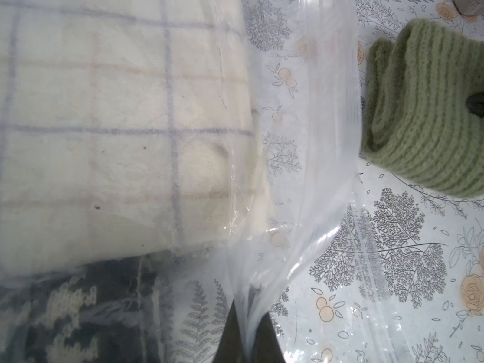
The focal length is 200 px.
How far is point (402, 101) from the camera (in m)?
0.163
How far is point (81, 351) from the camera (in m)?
0.094
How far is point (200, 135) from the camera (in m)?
0.113
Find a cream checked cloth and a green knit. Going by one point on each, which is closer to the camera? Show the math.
Cream checked cloth: at (101, 109), depth ≈ 9.7 cm
Green knit: at (454, 152), depth ≈ 15.5 cm
Compare the depths: 9.7 < 15.5
Closer: cream checked cloth
